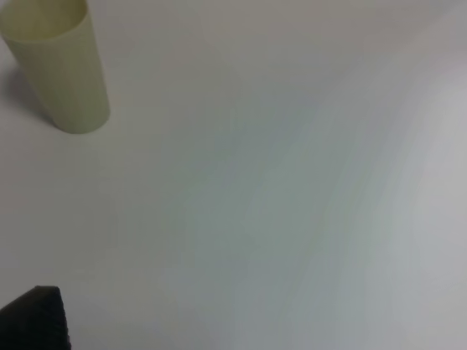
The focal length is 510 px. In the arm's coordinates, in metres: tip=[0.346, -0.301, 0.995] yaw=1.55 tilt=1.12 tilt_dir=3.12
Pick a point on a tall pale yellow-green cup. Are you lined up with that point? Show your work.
Tall pale yellow-green cup: at (59, 71)
Spot straight below the gripper: below the picture
Gap right in the picture: about -0.156 m
Gap up in the picture: about 0.284 m
Picture right, in the arm's axes = (cos(yaw), sin(yaw)) = (cos(1.55), sin(1.55)) = (0.021, 1.000)
Picture up, in the arm's axes = (-sin(yaw), cos(yaw)) = (-1.000, 0.021)
Move = gap right * picture right + gap up * picture up = -0.156 * (0.021, 1.000) + 0.284 * (-1.000, 0.021) = (-0.287, -0.150) m
Goal = tip + move = (0.346, -0.301) + (-0.287, -0.150) = (0.059, -0.451) m
Distance to move = sqrt((-0.287)^2 + (-0.150)^2) = 0.324 m
Lined up (within 0.02 m)? 0.324 >= 0.02, so no
